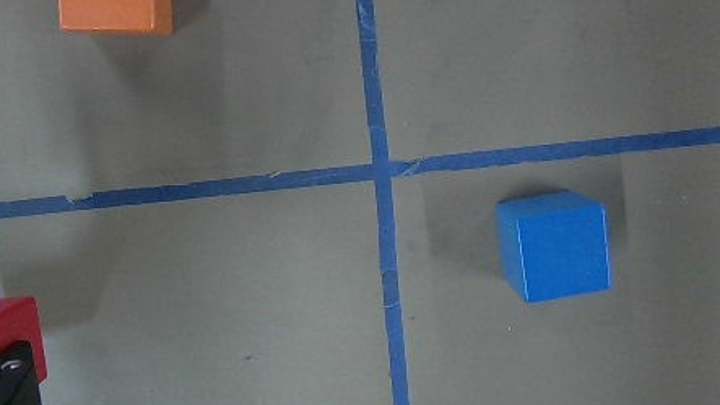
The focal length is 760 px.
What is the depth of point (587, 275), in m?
0.415
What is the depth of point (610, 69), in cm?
44.3
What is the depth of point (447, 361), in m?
0.476
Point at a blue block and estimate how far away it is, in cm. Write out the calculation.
Position in the image: (553, 235)
Edges: (547, 196), (563, 297)
Apparent span = sqrt((563 - 547)**2 + (297 - 196)**2) = 102 px
Actual span ~ 6.0 cm
Depth = focal length * actual span / apparent span = 760 * 6.0 / 102 = 44.7 cm
